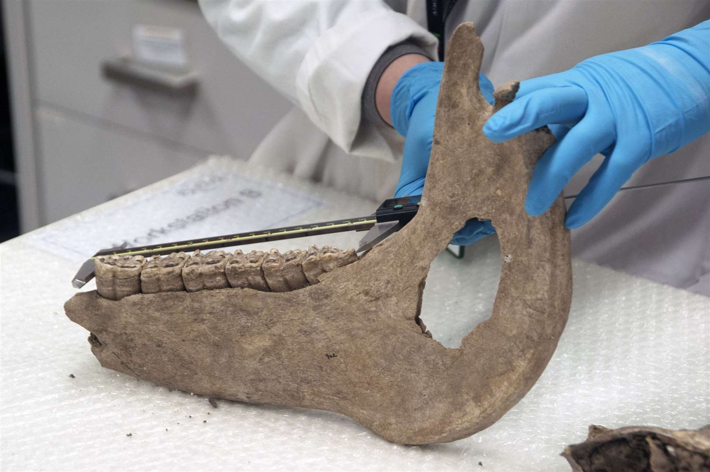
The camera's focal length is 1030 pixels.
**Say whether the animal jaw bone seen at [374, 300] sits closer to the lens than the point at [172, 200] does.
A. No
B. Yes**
B.

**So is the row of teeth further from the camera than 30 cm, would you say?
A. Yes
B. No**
A.

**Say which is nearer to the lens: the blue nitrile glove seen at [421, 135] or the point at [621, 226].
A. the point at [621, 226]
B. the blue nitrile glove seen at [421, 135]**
B.

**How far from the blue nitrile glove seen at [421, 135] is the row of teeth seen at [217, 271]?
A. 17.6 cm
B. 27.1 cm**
A.

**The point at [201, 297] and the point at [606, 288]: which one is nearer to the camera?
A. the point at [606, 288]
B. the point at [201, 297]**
B.

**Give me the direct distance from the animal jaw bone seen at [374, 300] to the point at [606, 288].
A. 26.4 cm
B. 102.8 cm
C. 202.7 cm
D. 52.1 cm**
A.

